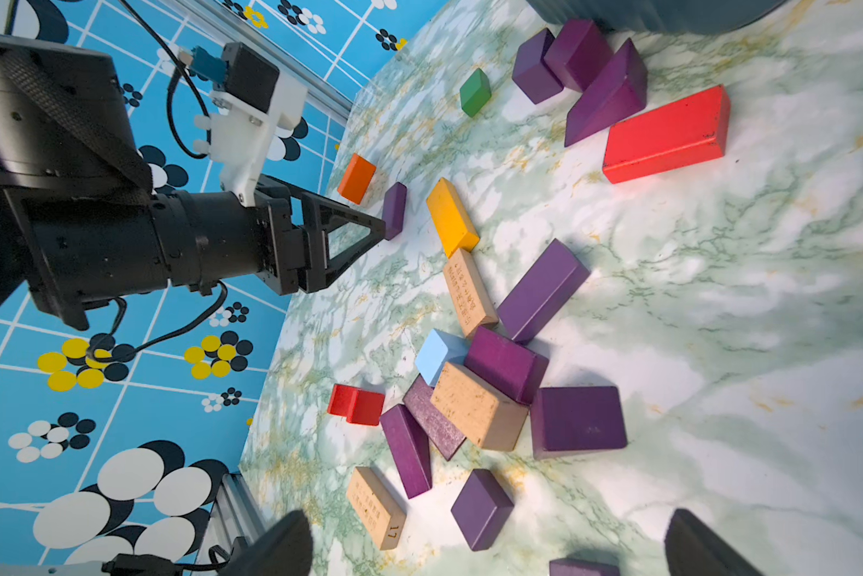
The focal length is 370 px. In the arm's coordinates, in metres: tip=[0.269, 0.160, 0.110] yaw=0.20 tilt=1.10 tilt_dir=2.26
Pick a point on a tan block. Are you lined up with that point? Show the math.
Tan block: at (470, 402)
Spot straight below the gripper: (639, 524)
Error right in the image ≈ -0.079 m
Error up in the image ≈ 0.059 m
Image right, in the arm's axes = (cos(yaw), sin(yaw)) = (cos(0.20), sin(0.20)) = (0.980, 0.199)
Image up, in the arm's axes = (-sin(yaw), cos(yaw)) = (-0.199, 0.980)
Move = error right × image right + error up × image up = -0.079 × (0.980, 0.199) + 0.059 × (-0.199, 0.980) = (-0.089, 0.042) m
Target = tip + move = (0.269, 0.160) + (-0.089, 0.042) = (0.180, 0.202) m
Distance to move = √((-0.089)² + 0.042²) = 0.098 m
Lined up (within 0.02 m)? 0.098 ≥ 0.02, so no
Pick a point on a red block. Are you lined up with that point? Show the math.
Red block: at (678, 135)
Spot straight below the gripper: (639, 524)
Error right in the image ≈ 0.057 m
Error up in the image ≈ 0.166 m
Image right, in the arm's axes = (cos(yaw), sin(yaw)) = (cos(0.20), sin(0.20)) = (0.980, 0.199)
Image up, in the arm's axes = (-sin(yaw), cos(yaw)) = (-0.199, 0.980)
Move = error right × image right + error up × image up = 0.057 × (0.980, 0.199) + 0.166 × (-0.199, 0.980) = (0.023, 0.174) m
Target = tip + move = (0.269, 0.160) + (0.023, 0.174) = (0.292, 0.334) m
Distance to move = √(0.023² + 0.174²) = 0.176 m
Lined up (within 0.02 m)? 0.176 ≥ 0.02, so no
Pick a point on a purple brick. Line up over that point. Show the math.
Purple brick: at (558, 275)
Spot straight below the gripper: (639, 524)
Error right in the image ≈ -0.020 m
Error up in the image ≈ 0.122 m
Image right, in the arm's axes = (cos(yaw), sin(yaw)) = (cos(0.20), sin(0.20)) = (0.980, 0.199)
Image up, in the arm's axes = (-sin(yaw), cos(yaw)) = (-0.199, 0.980)
Move = error right × image right + error up × image up = -0.020 × (0.980, 0.199) + 0.122 × (-0.199, 0.980) = (-0.044, 0.116) m
Target = tip + move = (0.269, 0.160) + (-0.044, 0.116) = (0.225, 0.276) m
Distance to move = √((-0.044)² + 0.116²) = 0.124 m
Lined up before moving (within 0.02 m)? 0.124 ≥ 0.02, so no
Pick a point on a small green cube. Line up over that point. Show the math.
Small green cube: at (477, 85)
Spot straight below the gripper: (639, 524)
Error right in the image ≈ -0.083 m
Error up in the image ≈ 0.344 m
Image right, in the arm's axes = (cos(yaw), sin(yaw)) = (cos(0.20), sin(0.20)) = (0.980, 0.199)
Image up, in the arm's axes = (-sin(yaw), cos(yaw)) = (-0.199, 0.980)
Move = error right × image right + error up × image up = -0.083 × (0.980, 0.199) + 0.344 × (-0.199, 0.980) = (-0.150, 0.321) m
Target = tip + move = (0.269, 0.160) + (-0.150, 0.321) = (0.119, 0.481) m
Distance to move = √((-0.150)² + 0.321²) = 0.354 m
Lined up before moving (within 0.02 m)? 0.354 ≥ 0.02, so no
